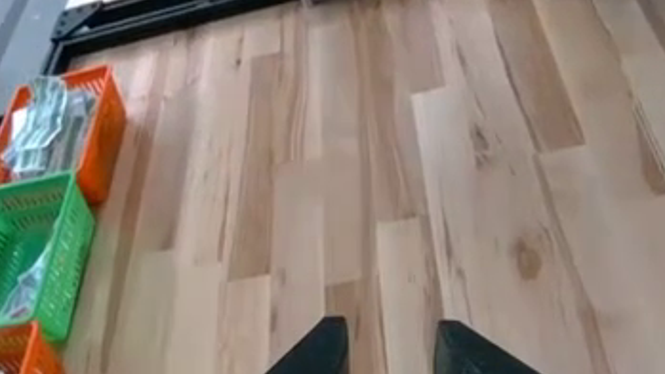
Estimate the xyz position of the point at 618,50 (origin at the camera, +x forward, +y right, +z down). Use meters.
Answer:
(0.552, 0.252, -0.119)

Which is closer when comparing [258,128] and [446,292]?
[446,292]

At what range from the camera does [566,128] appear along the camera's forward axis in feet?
1.673

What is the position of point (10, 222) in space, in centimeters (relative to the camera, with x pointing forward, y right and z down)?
(58.5, -30.4, 3.4)

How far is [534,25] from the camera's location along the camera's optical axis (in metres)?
0.603

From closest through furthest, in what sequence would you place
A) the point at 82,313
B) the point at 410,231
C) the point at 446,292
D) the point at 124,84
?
the point at 446,292
the point at 410,231
the point at 82,313
the point at 124,84

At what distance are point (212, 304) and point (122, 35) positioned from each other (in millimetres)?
426

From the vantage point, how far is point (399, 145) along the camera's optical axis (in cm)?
54.7

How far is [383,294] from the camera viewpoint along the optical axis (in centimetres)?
45.4

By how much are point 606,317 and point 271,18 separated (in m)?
0.500

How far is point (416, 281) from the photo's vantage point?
17.88 inches

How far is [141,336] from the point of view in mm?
487

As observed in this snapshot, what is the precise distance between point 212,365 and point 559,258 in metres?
0.266

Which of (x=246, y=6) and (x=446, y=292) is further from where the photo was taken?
(x=246, y=6)

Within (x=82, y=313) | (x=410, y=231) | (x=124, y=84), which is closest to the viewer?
(x=410, y=231)

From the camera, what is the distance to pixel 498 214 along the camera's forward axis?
1.553 feet

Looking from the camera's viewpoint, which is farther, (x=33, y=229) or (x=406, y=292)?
(x=33, y=229)

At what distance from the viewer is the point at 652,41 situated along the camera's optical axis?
1.797 ft

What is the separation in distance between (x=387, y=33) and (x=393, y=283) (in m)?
0.301

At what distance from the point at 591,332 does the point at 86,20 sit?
2.282 ft

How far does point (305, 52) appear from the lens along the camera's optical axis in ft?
2.196

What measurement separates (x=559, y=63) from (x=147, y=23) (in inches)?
18.88

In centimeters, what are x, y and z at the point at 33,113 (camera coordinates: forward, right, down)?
(61.5, -29.2, -7.0)
